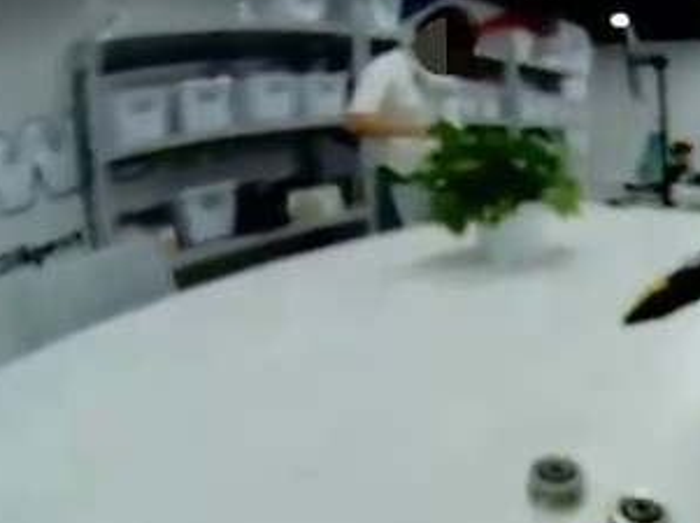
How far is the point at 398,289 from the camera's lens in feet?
2.90

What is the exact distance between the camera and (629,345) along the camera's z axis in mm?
520

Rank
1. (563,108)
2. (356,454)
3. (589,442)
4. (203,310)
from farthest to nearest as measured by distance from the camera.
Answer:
1. (563,108)
2. (203,310)
3. (356,454)
4. (589,442)

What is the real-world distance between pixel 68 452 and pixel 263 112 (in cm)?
209.9

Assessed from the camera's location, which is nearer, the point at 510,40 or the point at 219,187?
the point at 219,187

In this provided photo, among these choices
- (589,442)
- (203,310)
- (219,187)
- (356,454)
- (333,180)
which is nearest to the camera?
(589,442)

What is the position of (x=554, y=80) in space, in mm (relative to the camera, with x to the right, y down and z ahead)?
(1768, -1780, 4127)

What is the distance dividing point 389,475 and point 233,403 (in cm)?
23.6

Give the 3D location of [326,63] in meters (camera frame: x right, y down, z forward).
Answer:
(-0.193, -1.275, 3.010)

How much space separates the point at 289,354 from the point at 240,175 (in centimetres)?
248.5

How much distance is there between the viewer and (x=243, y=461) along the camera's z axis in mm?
412

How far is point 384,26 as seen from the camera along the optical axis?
110.12 inches

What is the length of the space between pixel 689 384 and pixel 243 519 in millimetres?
447

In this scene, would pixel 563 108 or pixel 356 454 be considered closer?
pixel 356 454

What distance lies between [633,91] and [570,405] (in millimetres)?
2207

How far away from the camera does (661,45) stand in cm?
442.8

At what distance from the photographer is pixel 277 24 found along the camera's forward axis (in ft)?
7.62

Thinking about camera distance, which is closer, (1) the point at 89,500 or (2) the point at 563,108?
(1) the point at 89,500

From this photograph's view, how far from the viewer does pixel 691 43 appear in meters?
4.14

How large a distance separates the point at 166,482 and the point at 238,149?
2.73m

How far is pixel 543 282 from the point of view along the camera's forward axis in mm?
823

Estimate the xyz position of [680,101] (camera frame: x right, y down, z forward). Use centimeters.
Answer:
(338.0, -198.9, 434.2)

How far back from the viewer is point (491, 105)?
11.878ft
